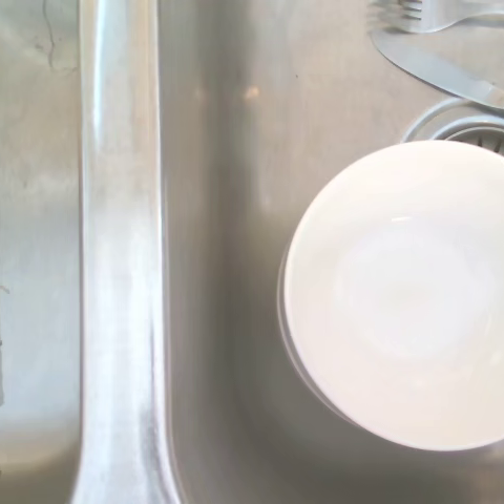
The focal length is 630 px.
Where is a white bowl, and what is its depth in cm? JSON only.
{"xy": [437, 286], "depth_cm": 34.2}
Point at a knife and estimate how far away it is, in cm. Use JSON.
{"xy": [427, 67], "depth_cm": 42.9}
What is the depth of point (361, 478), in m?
0.413
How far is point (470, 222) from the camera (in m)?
0.332
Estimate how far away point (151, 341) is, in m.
0.222
